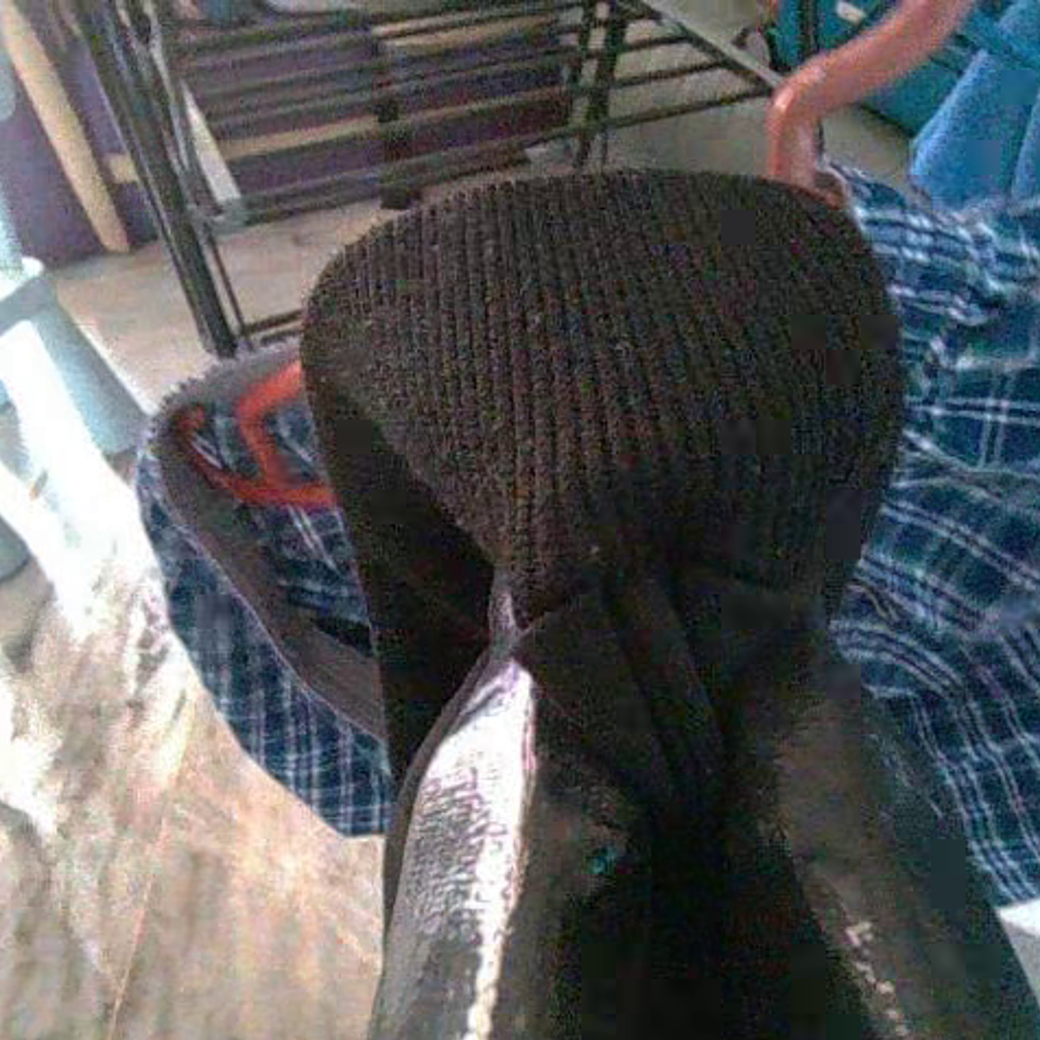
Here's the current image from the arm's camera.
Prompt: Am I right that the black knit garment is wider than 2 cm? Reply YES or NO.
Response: YES

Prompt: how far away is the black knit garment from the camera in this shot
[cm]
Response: Roughly 6.7 cm from the viewpoint.

